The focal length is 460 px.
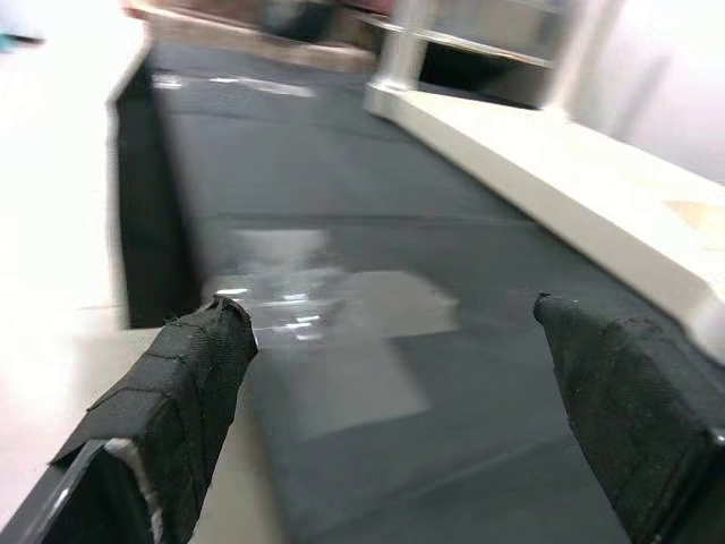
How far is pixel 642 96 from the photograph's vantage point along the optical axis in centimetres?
86.7

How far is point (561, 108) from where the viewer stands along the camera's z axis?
0.869 m

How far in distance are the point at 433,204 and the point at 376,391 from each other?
0.779 ft

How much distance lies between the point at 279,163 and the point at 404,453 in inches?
11.45

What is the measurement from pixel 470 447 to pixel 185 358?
14.6cm

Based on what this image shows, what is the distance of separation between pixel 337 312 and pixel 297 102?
414 mm

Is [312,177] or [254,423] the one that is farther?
[312,177]

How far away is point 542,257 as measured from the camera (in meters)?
0.368

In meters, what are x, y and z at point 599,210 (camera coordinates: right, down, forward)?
(0.200, -0.051, 0.396)

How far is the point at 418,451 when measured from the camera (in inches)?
7.07

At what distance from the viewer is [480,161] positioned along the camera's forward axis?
1.643ft

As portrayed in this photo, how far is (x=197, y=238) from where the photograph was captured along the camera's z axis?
0.930 feet

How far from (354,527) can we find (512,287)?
0.684 ft

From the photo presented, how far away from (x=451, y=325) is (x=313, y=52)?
1046mm

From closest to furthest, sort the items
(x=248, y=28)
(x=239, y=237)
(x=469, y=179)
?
(x=239, y=237) < (x=469, y=179) < (x=248, y=28)

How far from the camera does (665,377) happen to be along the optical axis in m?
0.066

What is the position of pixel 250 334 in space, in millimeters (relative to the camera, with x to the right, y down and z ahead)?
(-26, 15, 106)

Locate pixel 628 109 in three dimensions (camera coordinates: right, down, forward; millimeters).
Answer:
(505, -310, 890)

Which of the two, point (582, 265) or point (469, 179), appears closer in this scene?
point (582, 265)

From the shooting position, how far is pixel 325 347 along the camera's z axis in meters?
0.219

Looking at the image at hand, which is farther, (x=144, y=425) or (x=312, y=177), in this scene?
(x=312, y=177)

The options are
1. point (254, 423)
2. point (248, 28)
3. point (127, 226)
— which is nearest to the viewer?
point (254, 423)

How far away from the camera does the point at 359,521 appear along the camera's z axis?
14.9 cm
